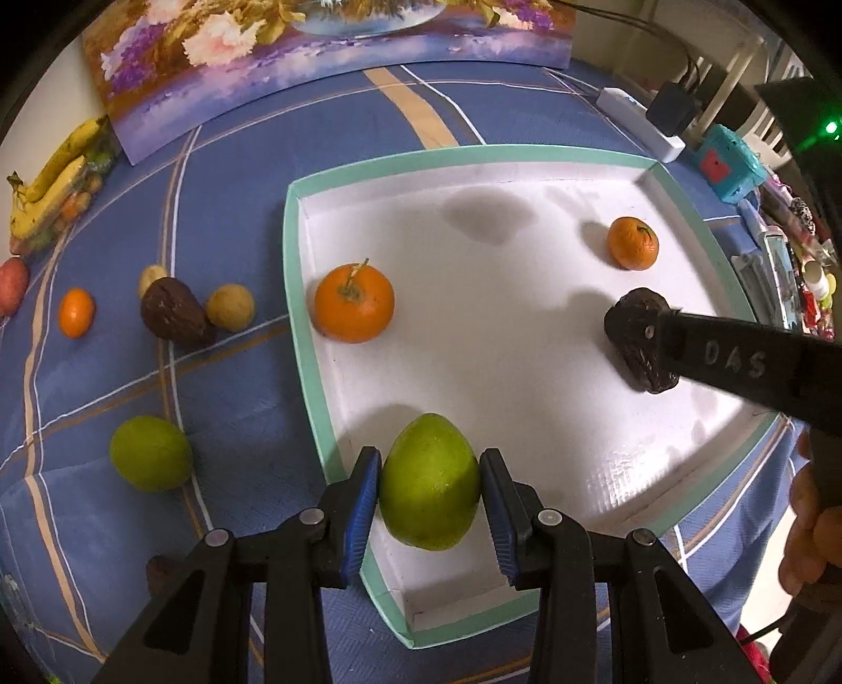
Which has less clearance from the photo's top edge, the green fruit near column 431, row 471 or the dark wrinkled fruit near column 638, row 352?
the dark wrinkled fruit
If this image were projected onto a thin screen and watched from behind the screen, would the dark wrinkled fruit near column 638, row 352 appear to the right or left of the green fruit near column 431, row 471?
left
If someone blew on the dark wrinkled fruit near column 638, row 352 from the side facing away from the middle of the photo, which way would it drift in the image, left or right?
left
